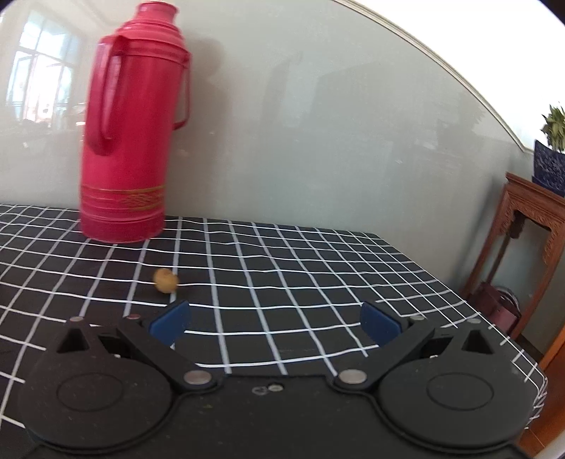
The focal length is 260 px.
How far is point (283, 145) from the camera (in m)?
0.502
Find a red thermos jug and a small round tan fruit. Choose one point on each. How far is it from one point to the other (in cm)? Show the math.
Red thermos jug: at (140, 67), depth ≈ 24.6 cm
Small round tan fruit: at (165, 281), depth ≈ 25.5 cm
Difference in the image plane ≈ 26.6 cm
Depth difference = 25.5 - 24.6 = 0.9 cm
Total distance = sqrt(difference in the image plane^2 + depth difference^2) = sqrt(26.6^2 + 0.9^2) = 26.6 cm
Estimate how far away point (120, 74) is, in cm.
23.4
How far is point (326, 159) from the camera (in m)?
0.540
